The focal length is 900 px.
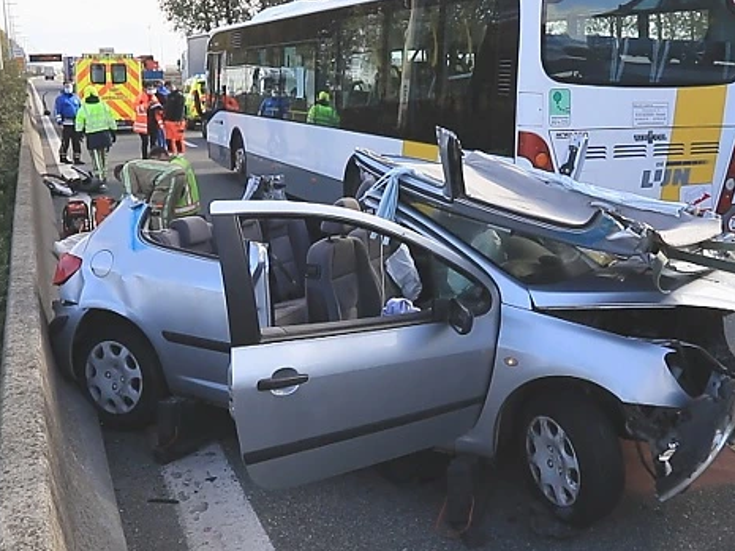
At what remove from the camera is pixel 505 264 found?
4.07 metres

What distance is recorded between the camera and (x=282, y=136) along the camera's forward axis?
1375cm

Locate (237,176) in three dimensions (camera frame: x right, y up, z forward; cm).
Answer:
(-241, 187, 1707)

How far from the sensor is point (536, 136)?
765 centimetres

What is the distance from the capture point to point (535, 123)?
7.65 metres

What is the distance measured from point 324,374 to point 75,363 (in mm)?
2180

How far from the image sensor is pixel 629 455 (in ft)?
14.5

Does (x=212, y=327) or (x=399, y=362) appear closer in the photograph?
(x=399, y=362)

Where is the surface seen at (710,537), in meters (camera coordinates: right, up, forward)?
(1.46, -1.12, 3.75)

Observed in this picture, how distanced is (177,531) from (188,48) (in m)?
33.3

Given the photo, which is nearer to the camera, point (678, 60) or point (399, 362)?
point (399, 362)

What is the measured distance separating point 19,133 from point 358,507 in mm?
12880

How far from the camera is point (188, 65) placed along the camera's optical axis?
1410 inches

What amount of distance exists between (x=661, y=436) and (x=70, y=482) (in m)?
2.38

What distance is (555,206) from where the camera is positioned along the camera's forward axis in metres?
4.22

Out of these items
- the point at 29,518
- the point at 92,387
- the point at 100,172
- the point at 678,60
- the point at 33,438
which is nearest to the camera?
the point at 29,518

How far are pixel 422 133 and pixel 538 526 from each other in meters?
6.26

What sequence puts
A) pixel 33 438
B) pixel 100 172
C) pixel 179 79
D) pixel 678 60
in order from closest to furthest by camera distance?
pixel 33 438
pixel 678 60
pixel 100 172
pixel 179 79

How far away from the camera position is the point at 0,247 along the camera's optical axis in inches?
295

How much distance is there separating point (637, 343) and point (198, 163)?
17702mm

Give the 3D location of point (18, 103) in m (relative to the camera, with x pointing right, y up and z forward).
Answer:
(-7.56, 3.76, 20.18)

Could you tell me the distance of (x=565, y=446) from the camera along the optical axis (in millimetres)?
3766
